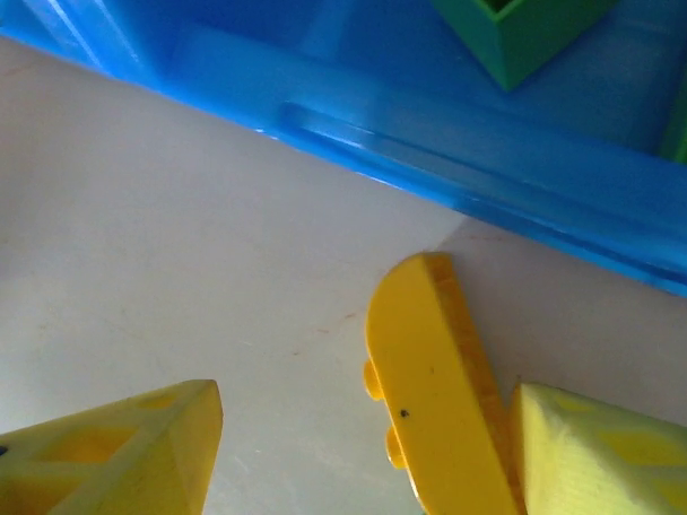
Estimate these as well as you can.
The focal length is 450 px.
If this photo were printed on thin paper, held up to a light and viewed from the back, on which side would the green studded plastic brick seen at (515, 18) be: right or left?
left
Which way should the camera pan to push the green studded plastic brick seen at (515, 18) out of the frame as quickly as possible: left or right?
left
